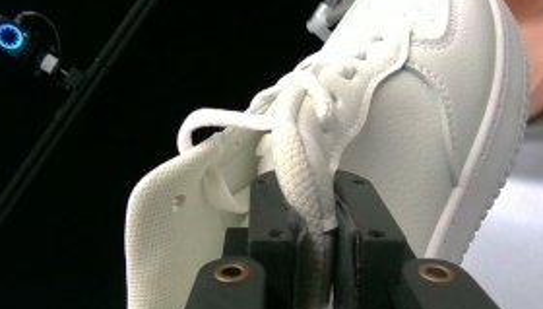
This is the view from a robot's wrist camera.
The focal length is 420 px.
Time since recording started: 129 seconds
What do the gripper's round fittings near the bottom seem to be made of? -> They seem to be made of brass or a similar gold-coloured metal.
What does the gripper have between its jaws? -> A white shoelace
What distance separates the sneaker at (404,94) from the camera, in inches? Digits only. -> 5.4
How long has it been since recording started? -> It has been 129 seconds since recording started.
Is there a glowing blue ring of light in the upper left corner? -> Yes, a blue ring of light is glowing in the upper left corner.
